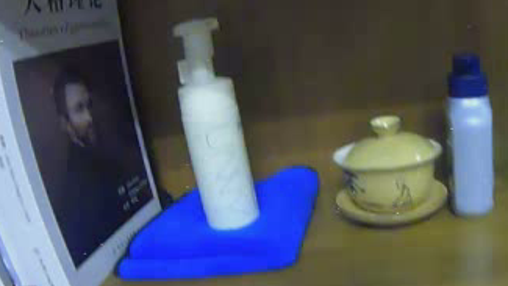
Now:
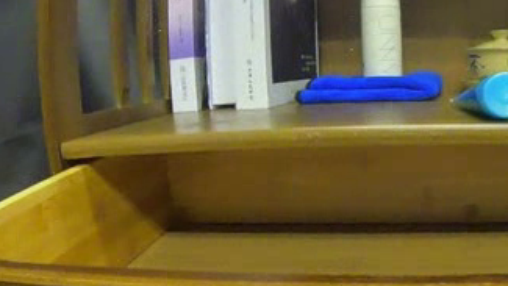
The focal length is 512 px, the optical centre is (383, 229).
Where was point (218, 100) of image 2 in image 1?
[25, 284]
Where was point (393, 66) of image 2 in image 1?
[237, 200]
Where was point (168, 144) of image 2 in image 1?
out of view
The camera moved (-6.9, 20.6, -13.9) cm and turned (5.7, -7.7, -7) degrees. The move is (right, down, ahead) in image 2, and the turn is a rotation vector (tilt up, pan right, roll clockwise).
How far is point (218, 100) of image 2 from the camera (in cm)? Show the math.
Same point in image 1: (25, 284)
Lens distortion: too large to triangulate
Depth ≈ 49.6 cm
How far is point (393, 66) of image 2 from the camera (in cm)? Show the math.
Same point in image 1: (237, 200)
Lens distortion: too large to triangulate
Depth ≈ 53.6 cm
